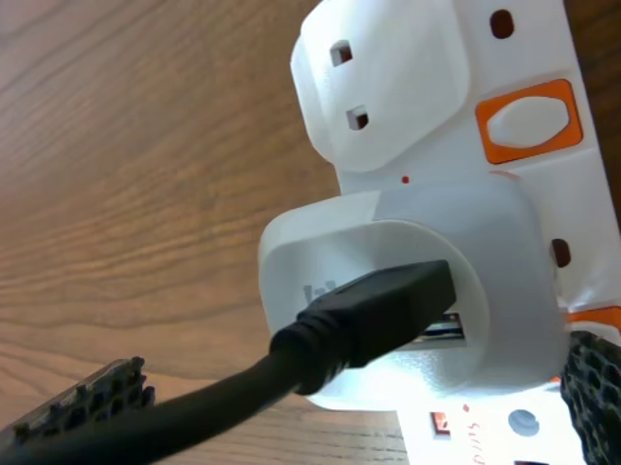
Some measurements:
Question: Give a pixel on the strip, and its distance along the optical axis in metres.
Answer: 534,52, 0.093 m

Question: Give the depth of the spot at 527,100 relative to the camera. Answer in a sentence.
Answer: From the lens, the spot at 527,100 is about 0.094 m away.

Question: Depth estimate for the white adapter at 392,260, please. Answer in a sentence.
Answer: Looking through the camera, the white adapter at 392,260 is about 0.079 m away.

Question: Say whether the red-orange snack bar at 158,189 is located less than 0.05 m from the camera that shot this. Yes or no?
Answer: There isn't a red-orange snack bar in this view.

